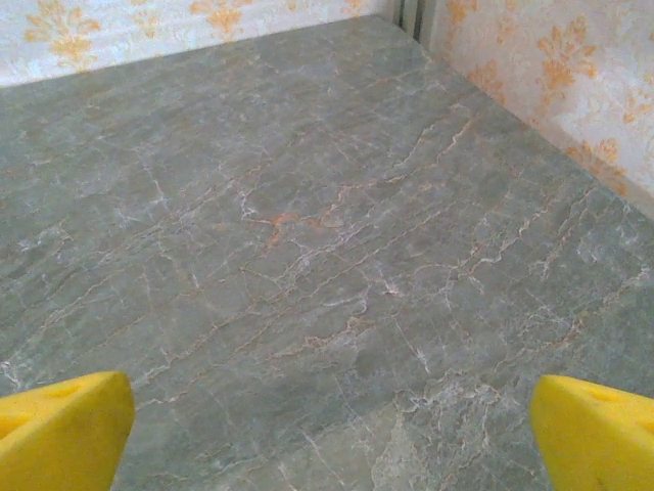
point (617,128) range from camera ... 29 centimeters.
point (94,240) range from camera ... 24 centimeters.
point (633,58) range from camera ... 27 centimeters.
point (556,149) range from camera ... 29 centimeters.
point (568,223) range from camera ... 24 centimeters.
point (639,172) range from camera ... 28 centimeters.
